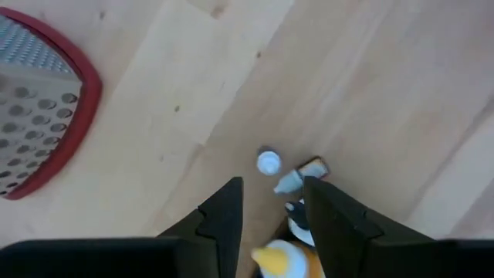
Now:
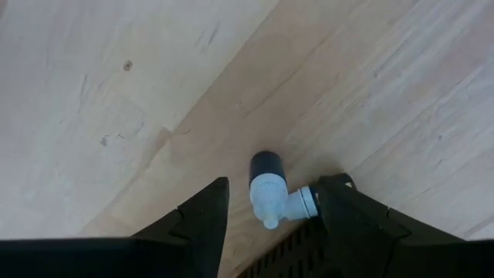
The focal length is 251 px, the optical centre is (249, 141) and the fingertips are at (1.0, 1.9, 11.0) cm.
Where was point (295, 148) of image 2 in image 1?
[282, 143]
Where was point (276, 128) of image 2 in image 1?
[268, 131]
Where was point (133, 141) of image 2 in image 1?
[179, 155]
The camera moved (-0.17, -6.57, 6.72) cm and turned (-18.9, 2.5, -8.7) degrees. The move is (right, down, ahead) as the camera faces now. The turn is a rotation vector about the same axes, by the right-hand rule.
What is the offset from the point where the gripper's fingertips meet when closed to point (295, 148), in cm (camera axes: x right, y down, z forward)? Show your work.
Same point in image 1: (282, 143)
Lens distortion: small
With the camera's turn undone = (282, 143) rotated by (18.9, -2.5, 8.7) degrees = (278, 62)
Shift in y = 62 - 148 = -86 px
Pixels from centre = 62 - 141 = -79 px
Depth = (focal length * move down - pixels from centre * move ahead) / shift = (251 * (-6.57) - (-79) * 6.72) / (-86) = (-1649.07 - (-530.88)) / (-86) = -1118.19 / (-86) = 13.0 cm
Right of the camera = (x - centre x) * depth / focal length = (295 - 249) * 13.0 / 251 = 2.4 cm
Down from the camera = (y - centre y) * depth / focal length = (148 - 141) * 13.0 / 251 = 0.4 cm
Offset = (right, down, depth) - fingertips = (2.4, 0.4, 13.0) - (1.0, 1.9, 11.0) = (1.4, -1.5, 2.0) cm
Between the fingers? no
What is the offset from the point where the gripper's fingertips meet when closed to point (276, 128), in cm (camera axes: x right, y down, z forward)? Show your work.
Same point in image 1: (268, 131)
Lens distortion: small
With the camera's turn undone = (268, 131) rotated by (18.9, -2.5, 8.7) degrees = (266, 47)
Shift in y = 47 - 128 = -81 px
Pixels from centre = 47 - 141 = -94 px
Depth = (focal length * move down - pixels from centre * move ahead) / shift = (251 * (-6.57) - (-94) * 6.72) / (-81) = (-1649.07 - (-631.68)) / (-81) = -1017.39 / (-81) = 12.6 cm
Right of the camera = (x - centre x) * depth / focal length = (276 - 249) * 12.6 / 251 = 1.4 cm
Down from the camera = (y - centre y) * depth / focal length = (128 - 141) * 12.6 / 251 = -0.7 cm
Offset = (right, down, depth) - fingertips = (1.4, -0.7, 12.6) - (1.0, 1.9, 11.0) = (0.4, -2.6, 1.6) cm
Between the fingers? no
